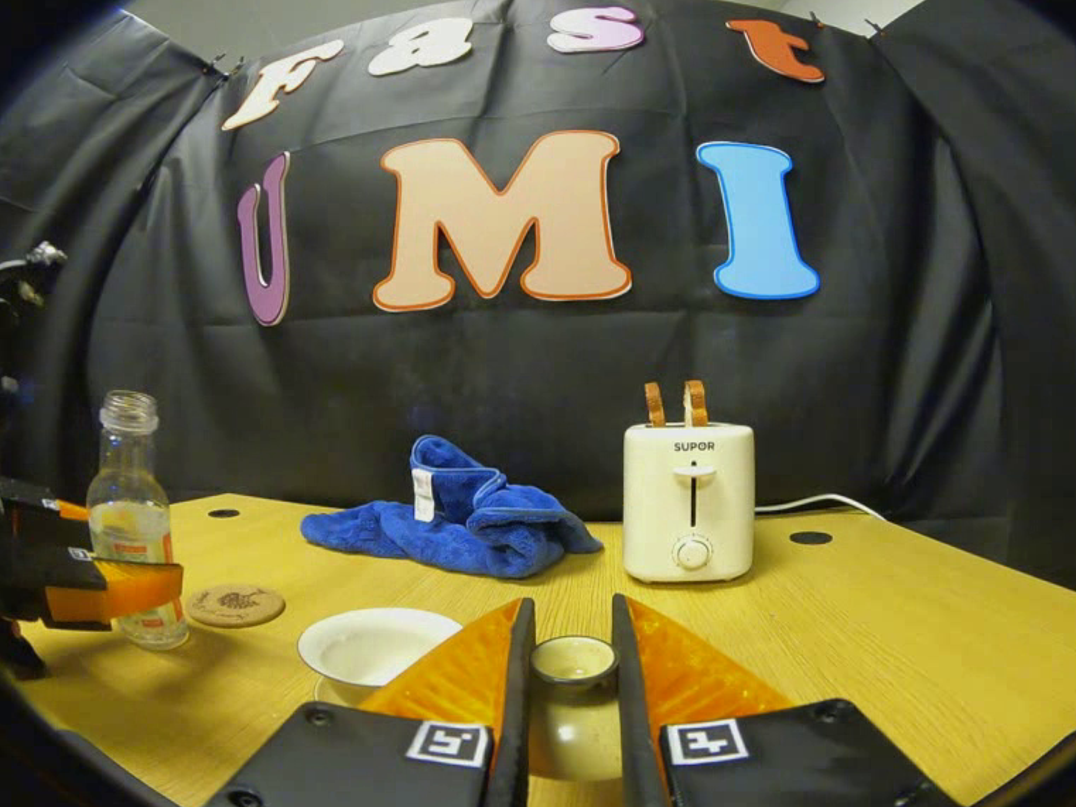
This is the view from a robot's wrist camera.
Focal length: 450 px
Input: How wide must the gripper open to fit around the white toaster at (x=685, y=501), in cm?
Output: 12.2 centimeters
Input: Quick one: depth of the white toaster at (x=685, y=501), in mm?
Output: 388 millimeters
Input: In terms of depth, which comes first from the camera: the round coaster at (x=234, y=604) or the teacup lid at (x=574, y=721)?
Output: The teacup lid
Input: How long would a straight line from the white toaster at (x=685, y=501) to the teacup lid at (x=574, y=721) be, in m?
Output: 0.314 meters
